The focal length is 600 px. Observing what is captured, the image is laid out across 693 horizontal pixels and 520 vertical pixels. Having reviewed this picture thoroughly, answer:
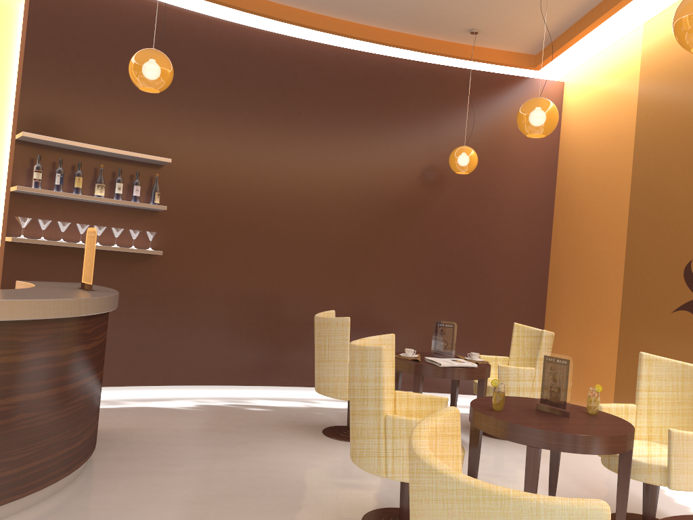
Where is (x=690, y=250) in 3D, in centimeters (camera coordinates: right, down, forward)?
(263, -8, 459)

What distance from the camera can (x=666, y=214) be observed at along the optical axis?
16.1 feet

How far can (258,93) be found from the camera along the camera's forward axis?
623cm

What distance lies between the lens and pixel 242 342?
6206mm

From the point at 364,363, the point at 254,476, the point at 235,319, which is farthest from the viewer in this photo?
the point at 235,319

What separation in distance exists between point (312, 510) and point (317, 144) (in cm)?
404

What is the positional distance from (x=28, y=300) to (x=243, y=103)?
3750mm

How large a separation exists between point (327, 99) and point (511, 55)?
2.15 m

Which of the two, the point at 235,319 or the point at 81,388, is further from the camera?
the point at 235,319

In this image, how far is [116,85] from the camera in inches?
219

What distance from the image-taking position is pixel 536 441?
2.98 m

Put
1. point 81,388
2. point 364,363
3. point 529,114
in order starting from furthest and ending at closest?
point 529,114 > point 81,388 > point 364,363

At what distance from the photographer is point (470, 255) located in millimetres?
6834

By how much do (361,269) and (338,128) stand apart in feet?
5.07

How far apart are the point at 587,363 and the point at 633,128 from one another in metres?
2.28

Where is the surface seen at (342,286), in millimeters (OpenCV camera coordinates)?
(-48, 291, 6540)

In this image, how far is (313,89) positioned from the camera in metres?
6.43

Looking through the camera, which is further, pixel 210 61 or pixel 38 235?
pixel 210 61

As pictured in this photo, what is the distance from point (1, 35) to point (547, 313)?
249 inches

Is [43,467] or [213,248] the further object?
[213,248]

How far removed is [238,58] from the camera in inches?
242

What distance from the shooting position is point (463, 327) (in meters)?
6.81

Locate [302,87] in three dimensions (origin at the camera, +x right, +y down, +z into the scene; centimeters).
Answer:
(-47, -184, 640)
